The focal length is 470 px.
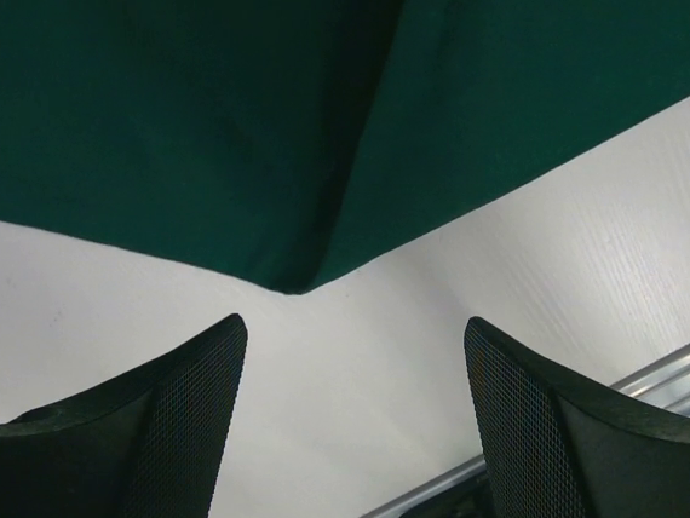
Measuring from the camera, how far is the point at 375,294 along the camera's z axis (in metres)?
0.29

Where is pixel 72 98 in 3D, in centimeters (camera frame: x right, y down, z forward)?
(-13.0, -7.6, 22.7)

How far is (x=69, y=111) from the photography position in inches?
9.05

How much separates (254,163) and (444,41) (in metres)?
0.11

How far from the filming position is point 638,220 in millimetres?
280

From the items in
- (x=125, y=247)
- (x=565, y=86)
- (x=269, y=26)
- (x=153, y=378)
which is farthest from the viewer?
(x=125, y=247)

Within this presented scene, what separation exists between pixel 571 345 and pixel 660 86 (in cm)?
17.4

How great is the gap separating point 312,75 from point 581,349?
259 millimetres

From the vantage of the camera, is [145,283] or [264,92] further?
[145,283]

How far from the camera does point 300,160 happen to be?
0.25m

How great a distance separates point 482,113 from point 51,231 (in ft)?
0.78

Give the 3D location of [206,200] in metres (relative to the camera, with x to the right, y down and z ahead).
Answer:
(-0.074, -0.031, 0.255)

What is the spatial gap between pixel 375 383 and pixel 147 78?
0.23 metres

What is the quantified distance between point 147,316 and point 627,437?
0.918 ft

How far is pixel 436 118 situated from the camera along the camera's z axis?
9.50 inches

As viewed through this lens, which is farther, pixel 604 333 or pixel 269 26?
pixel 604 333

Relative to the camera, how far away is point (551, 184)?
26.5 cm

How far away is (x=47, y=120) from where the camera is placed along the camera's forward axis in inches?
9.10

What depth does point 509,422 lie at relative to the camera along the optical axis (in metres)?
0.11

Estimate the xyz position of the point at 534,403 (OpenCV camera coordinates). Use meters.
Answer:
(0.037, 0.028, 0.091)

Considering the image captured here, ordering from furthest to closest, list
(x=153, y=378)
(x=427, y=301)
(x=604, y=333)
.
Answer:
1. (x=604, y=333)
2. (x=427, y=301)
3. (x=153, y=378)

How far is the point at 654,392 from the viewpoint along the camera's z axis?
1.163 ft

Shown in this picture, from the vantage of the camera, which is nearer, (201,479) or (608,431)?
(608,431)
